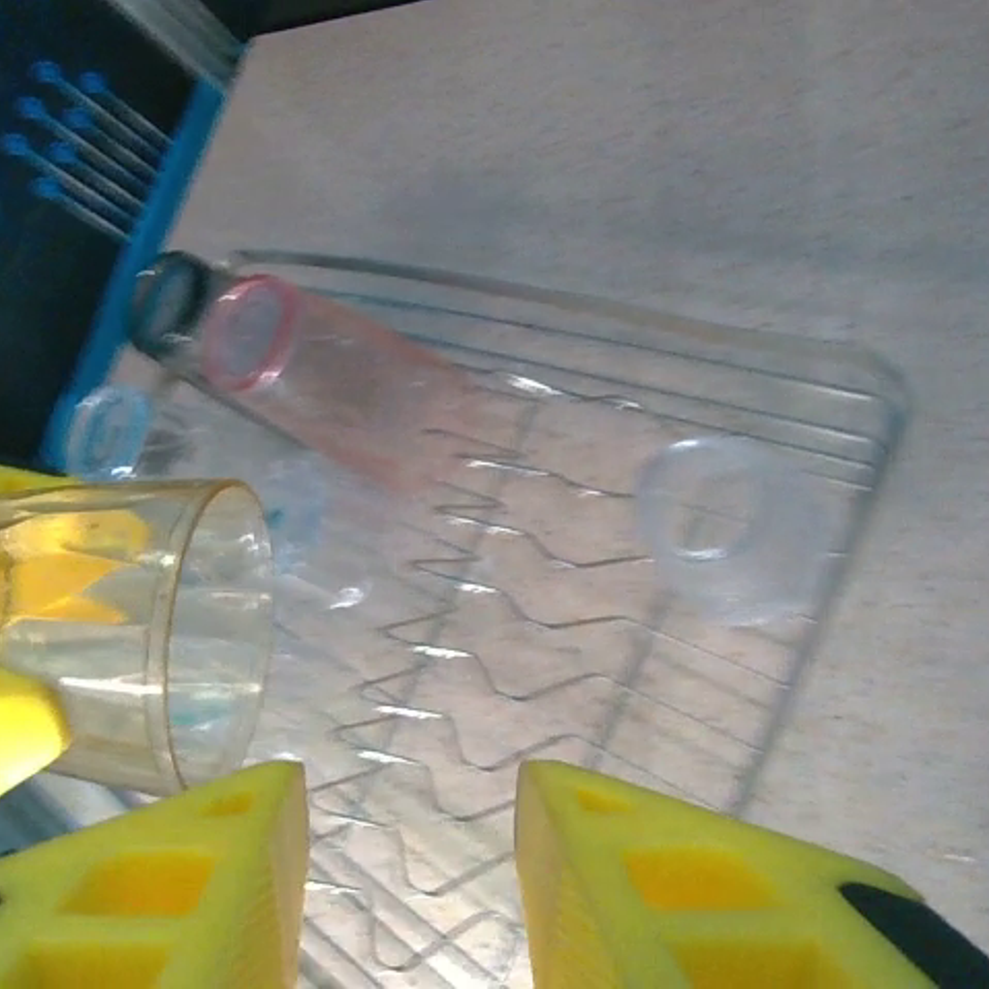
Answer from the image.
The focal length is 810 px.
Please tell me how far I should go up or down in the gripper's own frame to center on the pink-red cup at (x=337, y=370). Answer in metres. Shift 0.048 m down.
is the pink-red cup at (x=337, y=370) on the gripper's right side No.
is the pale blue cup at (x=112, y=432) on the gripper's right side No.
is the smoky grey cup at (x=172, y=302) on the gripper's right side No.
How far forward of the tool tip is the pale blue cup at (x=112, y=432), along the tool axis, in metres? About 0.335 m along the axis.
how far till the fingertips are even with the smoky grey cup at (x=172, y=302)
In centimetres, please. Looks like 36.3 cm.
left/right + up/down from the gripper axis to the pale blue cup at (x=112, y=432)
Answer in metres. Shift 0.157 m left and 0.086 m down.
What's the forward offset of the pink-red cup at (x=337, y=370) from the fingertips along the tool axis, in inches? Estimated 12.8 in.
